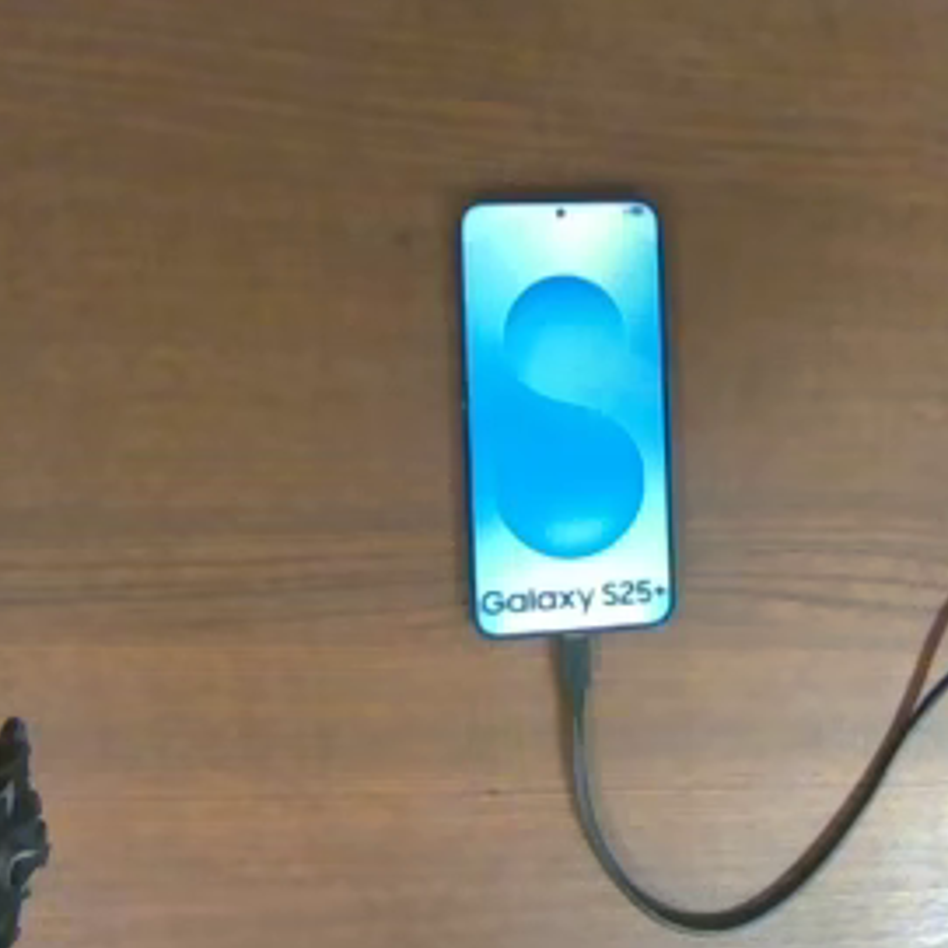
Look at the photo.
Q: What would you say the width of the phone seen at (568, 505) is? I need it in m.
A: Probably around 0.074 m.
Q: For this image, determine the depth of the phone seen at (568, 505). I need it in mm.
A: Approximately 417 mm.
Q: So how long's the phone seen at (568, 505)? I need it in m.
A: 0.157 m end to end.
